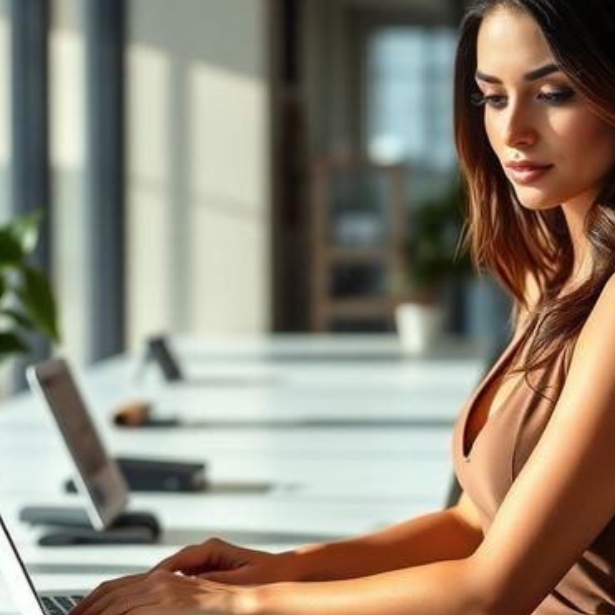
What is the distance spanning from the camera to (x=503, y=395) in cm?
165

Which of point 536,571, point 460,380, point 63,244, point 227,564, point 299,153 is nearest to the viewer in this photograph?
point 536,571

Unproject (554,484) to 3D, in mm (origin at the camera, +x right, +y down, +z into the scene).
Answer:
(226, 163, 1429)

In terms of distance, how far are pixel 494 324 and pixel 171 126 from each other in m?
1.85

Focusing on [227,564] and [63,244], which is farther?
[63,244]

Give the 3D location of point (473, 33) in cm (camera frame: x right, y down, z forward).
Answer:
(19, -31, 177)

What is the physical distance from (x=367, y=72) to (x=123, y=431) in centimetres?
497

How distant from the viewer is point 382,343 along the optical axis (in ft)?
18.3

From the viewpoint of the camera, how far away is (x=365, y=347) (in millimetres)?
5468

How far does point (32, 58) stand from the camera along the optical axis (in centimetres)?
599

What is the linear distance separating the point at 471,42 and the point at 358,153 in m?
6.31

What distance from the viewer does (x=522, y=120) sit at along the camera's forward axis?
5.24 ft

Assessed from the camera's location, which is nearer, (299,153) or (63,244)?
(63,244)

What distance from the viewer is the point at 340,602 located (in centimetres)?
155

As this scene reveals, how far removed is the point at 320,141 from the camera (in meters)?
8.17

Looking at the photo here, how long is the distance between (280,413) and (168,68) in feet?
12.9

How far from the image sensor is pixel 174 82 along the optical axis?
24.3ft

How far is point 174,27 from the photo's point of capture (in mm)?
7380

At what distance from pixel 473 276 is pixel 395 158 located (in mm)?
939

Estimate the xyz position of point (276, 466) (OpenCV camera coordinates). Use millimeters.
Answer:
(-59, 301, 2970)

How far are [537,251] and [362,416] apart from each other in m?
1.83

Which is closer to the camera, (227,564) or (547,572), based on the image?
(547,572)

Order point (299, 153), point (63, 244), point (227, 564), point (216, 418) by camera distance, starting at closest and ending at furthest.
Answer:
1. point (227, 564)
2. point (216, 418)
3. point (63, 244)
4. point (299, 153)
